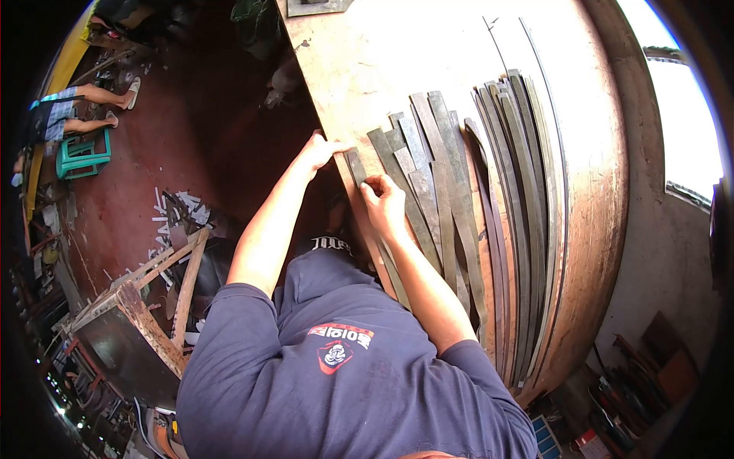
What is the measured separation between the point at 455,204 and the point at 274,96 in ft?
3.06

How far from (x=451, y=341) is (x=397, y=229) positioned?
22.7cm

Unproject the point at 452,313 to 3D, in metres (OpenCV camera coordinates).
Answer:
(0.142, 0.136, 0.377)

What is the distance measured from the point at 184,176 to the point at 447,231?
1.56m

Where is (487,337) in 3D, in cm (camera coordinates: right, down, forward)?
(42.4, 36.9, 72.1)

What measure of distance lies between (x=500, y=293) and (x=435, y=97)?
1.958 ft

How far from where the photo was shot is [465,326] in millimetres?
370

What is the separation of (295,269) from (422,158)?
38.1 cm

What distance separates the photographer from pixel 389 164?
47.2 cm

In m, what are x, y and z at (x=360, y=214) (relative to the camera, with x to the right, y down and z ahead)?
(-0.023, -0.045, 0.511)

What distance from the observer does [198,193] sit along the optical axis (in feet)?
3.96

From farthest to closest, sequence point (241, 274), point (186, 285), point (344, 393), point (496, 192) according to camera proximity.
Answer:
1. point (186, 285)
2. point (496, 192)
3. point (241, 274)
4. point (344, 393)

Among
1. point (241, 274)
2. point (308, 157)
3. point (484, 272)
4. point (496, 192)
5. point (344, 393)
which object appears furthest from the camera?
point (484, 272)

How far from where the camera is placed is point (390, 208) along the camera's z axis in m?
0.43

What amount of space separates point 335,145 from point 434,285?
1.051ft

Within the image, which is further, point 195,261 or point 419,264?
point 195,261

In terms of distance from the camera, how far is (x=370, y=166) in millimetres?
474

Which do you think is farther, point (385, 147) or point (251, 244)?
point (385, 147)

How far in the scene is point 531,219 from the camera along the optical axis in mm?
541

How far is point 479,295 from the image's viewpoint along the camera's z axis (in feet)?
1.99

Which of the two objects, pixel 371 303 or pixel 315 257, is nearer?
pixel 371 303

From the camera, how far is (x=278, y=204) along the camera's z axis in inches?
14.83

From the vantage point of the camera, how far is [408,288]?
1.392ft
